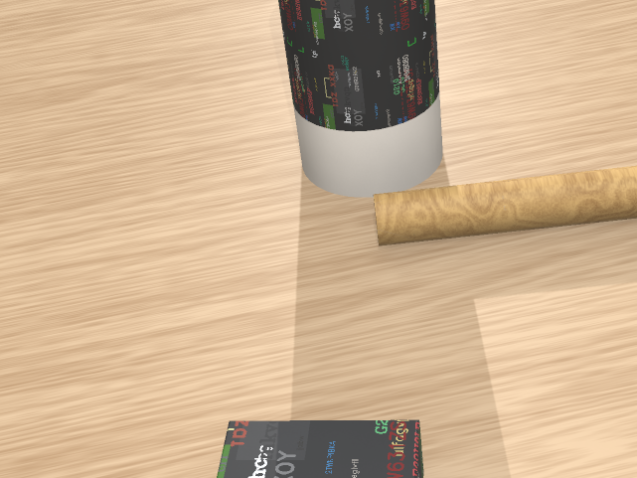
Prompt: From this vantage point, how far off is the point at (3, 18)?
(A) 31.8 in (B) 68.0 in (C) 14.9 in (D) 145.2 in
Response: A

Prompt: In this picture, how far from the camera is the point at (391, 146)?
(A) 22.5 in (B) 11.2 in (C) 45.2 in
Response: A

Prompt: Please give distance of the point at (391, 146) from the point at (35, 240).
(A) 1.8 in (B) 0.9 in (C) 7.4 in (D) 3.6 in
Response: C

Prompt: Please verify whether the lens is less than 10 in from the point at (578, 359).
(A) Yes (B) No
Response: B

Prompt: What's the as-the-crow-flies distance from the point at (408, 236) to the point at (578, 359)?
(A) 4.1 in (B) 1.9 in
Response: A

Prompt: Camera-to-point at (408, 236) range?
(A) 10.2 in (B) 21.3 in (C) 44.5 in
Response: B

